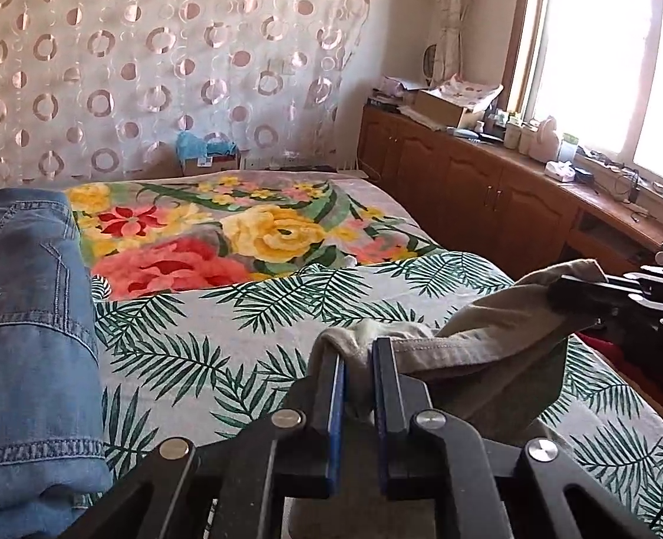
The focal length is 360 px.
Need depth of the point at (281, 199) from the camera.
approx. 4.0 feet
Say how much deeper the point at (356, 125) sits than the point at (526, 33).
approx. 2.5 feet
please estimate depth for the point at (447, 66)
approx. 5.9 feet
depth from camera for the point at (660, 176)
approx. 3.5 feet
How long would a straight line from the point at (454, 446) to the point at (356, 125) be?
approx. 7.6 feet
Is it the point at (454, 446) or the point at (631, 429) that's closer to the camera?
the point at (454, 446)
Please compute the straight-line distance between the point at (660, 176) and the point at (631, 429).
approx. 4.9 feet
